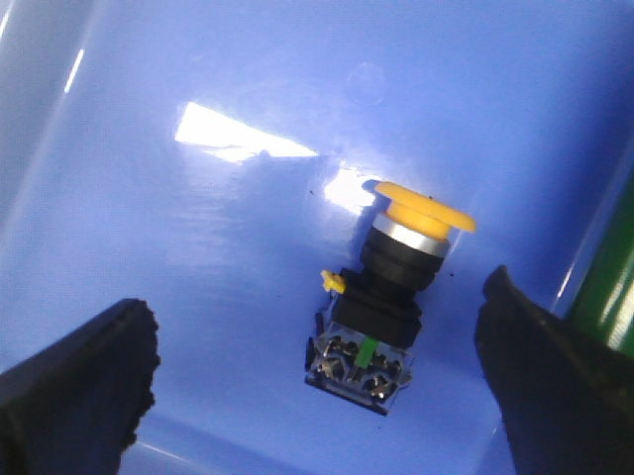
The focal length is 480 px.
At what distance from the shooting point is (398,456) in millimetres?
210

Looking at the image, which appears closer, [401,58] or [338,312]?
[338,312]

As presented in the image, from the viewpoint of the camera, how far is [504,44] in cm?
19.7

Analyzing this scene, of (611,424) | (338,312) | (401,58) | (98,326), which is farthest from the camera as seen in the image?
(401,58)

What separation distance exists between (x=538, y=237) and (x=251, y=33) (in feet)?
0.471

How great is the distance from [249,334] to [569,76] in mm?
168

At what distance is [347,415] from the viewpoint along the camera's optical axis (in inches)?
8.19

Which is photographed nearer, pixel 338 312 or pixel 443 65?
pixel 338 312

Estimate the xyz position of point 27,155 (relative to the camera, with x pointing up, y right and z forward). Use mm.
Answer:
(23, -113, 190)

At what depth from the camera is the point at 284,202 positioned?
0.200 m

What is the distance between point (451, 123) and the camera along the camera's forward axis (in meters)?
0.199

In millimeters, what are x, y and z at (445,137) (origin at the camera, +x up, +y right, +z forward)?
(32, 52, 200)

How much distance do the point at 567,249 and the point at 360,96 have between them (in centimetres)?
10.6

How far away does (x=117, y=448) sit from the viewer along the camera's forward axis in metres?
0.095

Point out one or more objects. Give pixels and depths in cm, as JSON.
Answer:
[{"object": "blue bin", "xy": [199, 198], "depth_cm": 19.8}, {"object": "button", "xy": [386, 291], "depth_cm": 17.8}]

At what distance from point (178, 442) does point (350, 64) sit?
171 millimetres

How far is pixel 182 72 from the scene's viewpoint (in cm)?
19.4

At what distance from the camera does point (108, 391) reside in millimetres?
90
